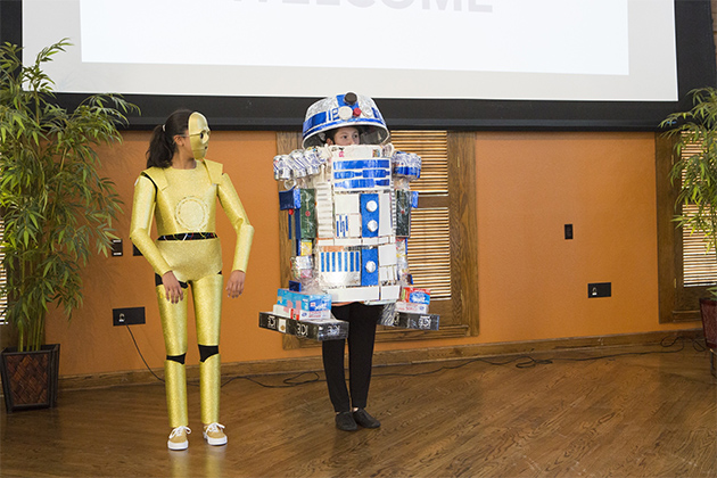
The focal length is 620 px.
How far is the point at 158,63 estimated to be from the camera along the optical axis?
371 cm

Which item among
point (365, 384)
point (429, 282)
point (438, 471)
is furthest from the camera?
point (429, 282)

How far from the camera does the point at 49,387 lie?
3277 mm

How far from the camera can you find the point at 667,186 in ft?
14.8

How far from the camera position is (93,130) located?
10.5ft

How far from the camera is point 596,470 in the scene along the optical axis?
89.0 inches

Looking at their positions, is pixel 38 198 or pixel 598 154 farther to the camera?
pixel 598 154

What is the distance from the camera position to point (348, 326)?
267 centimetres

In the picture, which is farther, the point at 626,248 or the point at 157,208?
the point at 626,248

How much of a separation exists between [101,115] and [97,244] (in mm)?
702

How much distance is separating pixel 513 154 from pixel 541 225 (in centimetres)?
53

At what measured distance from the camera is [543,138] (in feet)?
14.2

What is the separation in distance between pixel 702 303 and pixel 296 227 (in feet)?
9.08

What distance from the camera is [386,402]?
3.20 metres

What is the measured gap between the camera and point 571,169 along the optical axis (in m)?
4.38

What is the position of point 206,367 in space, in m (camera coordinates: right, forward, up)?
(-0.63, 2.60, -0.53)

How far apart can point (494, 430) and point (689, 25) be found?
3464mm

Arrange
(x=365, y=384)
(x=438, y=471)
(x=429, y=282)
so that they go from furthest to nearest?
(x=429, y=282) > (x=365, y=384) > (x=438, y=471)

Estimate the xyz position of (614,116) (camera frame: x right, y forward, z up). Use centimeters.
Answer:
(180, 438, 86)

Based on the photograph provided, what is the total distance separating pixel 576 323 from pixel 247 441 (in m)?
2.67

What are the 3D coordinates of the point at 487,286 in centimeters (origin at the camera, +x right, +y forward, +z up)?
(88, 426, -32)

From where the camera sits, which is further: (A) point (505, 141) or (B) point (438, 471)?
(A) point (505, 141)

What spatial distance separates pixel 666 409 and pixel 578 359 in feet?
3.58
